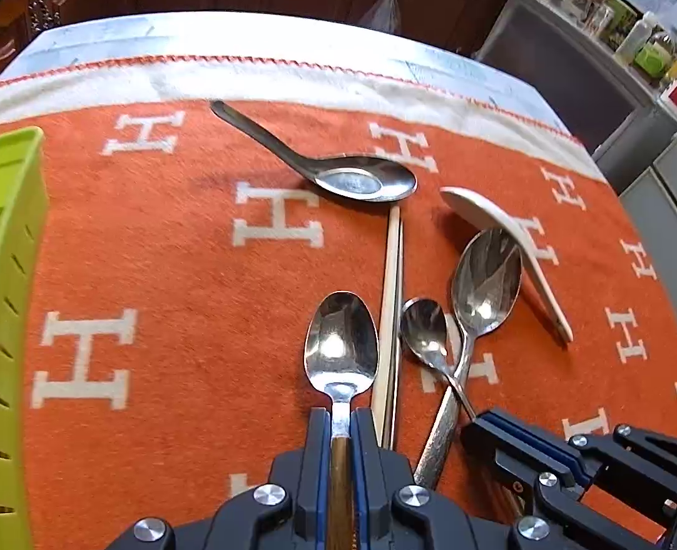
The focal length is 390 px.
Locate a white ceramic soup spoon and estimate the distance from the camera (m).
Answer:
(505, 222), 0.204 m

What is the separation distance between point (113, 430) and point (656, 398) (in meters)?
0.35

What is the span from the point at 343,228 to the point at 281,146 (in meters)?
0.06

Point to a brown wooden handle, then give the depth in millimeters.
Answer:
(341, 338), 145 millimeters

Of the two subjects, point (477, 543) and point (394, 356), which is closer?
point (477, 543)

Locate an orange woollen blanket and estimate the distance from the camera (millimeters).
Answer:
(184, 276), 167 millimeters

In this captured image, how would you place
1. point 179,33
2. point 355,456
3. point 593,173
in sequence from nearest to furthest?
point 355,456 → point 179,33 → point 593,173

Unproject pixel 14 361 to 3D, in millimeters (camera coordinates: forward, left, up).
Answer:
(115, 134, -30)

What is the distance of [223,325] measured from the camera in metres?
0.16

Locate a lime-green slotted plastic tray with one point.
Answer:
(15, 301)

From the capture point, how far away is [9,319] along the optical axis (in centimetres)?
11.3

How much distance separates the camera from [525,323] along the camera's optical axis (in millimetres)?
208

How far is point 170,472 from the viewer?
121 mm

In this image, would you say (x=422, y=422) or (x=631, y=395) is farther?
(x=631, y=395)

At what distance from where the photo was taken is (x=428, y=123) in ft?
0.97

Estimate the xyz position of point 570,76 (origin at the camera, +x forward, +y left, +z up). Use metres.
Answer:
(0.706, -0.546, 0.494)

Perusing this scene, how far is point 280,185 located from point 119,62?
20.8 centimetres

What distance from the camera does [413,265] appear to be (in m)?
0.20

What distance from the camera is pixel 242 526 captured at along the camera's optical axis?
0.06 metres

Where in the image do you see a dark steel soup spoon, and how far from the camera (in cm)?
(366, 179), 22.5 cm

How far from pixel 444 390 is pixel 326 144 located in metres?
0.17

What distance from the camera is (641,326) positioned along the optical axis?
248mm
